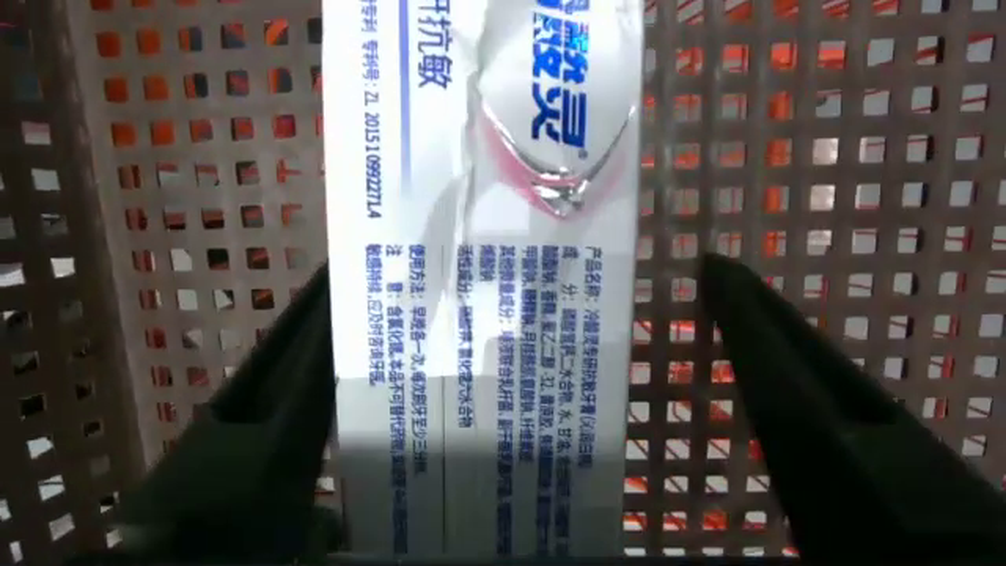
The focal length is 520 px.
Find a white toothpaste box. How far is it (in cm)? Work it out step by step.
Location: (483, 88)
Edge pixels: (330, 279), (632, 279)
Span in the image = 632 - 330 = 302 px
Physical span ≈ 4.2 cm
Distance = focal length · physical span / span in the image = 520 · 4.2 / 302 = 7.2 cm
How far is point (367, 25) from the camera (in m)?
0.07
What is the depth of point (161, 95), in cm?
13.1
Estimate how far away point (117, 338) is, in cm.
14.3
